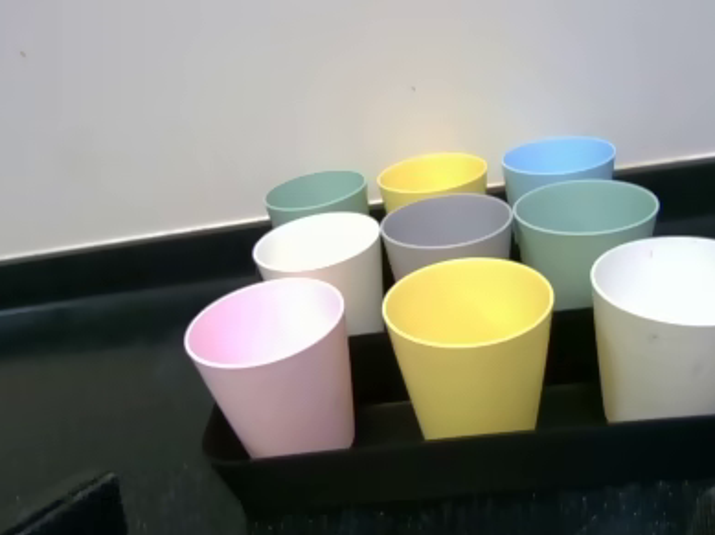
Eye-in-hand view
Question: Suppose the image is cut down the middle and the two halves trade places. Would the white cup @ (688, 326) then sit in the right-hand half?
Options: no | yes
Answer: no

Question: Which thirds line could the black tray @ (499, 466) reach without crossing the centre of the frame: left or right?
Options: left | right
Answer: right

Question: Pushing it away from the image centre, which direction does the black tray @ (499, 466) go: right or left?
Options: left | right
Answer: right

Question: If you tore the picture into two strips with a vertical tear separating the pink cup @ (274, 364) from the white cup @ (688, 326), which strip would the white cup @ (688, 326) be on, the right or left strip?
Options: left | right
Answer: right

